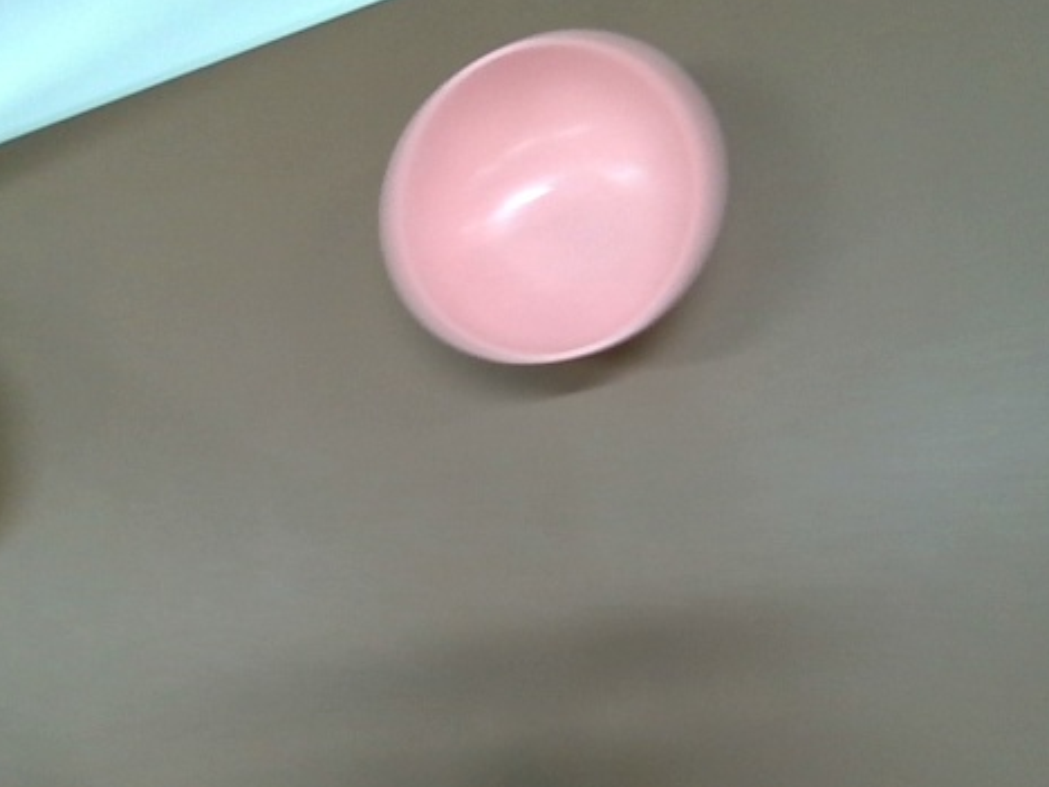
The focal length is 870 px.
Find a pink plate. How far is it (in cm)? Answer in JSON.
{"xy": [554, 189], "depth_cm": 39.0}
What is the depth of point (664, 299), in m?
0.342
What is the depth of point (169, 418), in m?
0.455
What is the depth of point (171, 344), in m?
0.457
